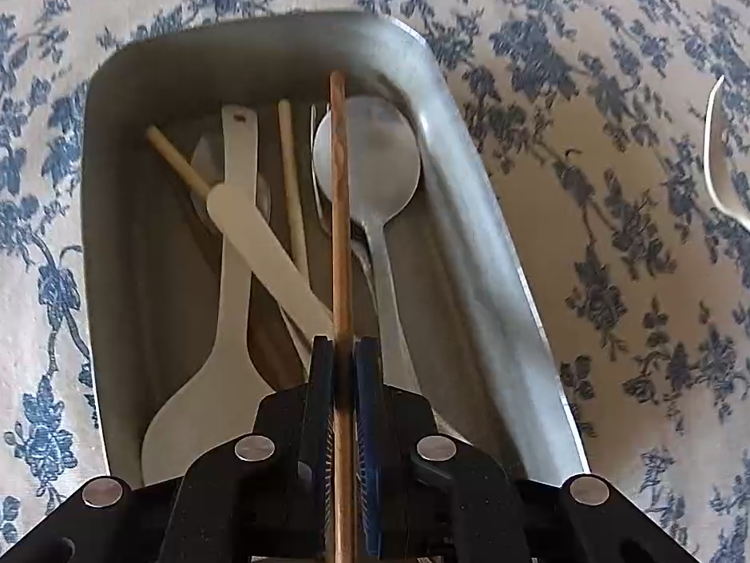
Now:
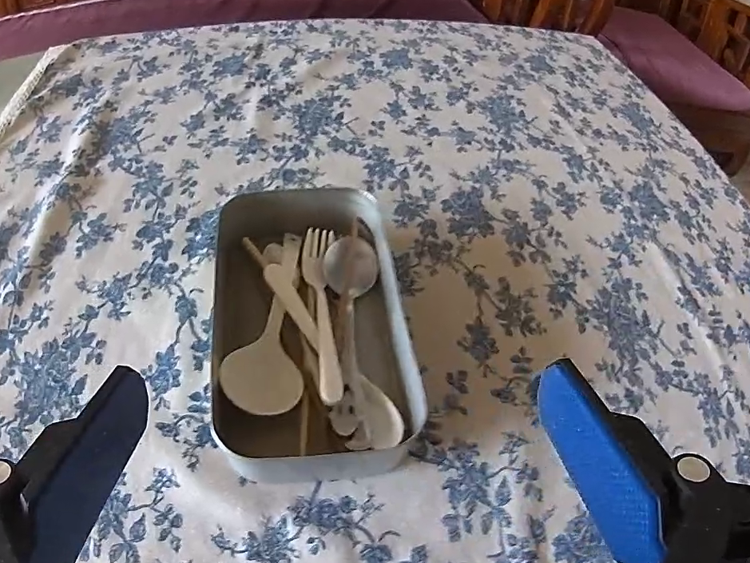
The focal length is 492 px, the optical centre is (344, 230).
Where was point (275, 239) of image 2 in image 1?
[210, 123]
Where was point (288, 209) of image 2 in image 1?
[228, 58]
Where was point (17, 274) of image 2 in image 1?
out of view
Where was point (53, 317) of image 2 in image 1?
out of view
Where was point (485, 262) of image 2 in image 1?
[578, 145]
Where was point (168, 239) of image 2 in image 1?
[19, 148]
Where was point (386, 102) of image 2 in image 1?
out of view
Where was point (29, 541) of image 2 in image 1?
on the gripper
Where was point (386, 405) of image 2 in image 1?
hidden
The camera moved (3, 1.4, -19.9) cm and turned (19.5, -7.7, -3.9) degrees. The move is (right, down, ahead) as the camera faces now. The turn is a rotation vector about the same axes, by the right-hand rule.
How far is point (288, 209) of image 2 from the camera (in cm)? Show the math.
In image 1: (228, 58)
Lens distortion: too large to triangulate
Depth ~ 39.3 cm
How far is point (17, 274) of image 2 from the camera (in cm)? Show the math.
In image 1: out of view, so can't triangulate
Depth ~ 36.7 cm
